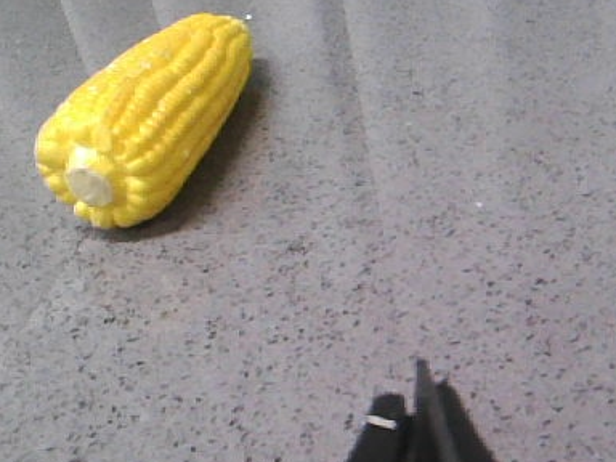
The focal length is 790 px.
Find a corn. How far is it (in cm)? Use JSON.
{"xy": [145, 119], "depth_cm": 28.7}
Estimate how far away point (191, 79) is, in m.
0.32
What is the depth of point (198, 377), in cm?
22.4
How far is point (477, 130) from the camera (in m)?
0.34
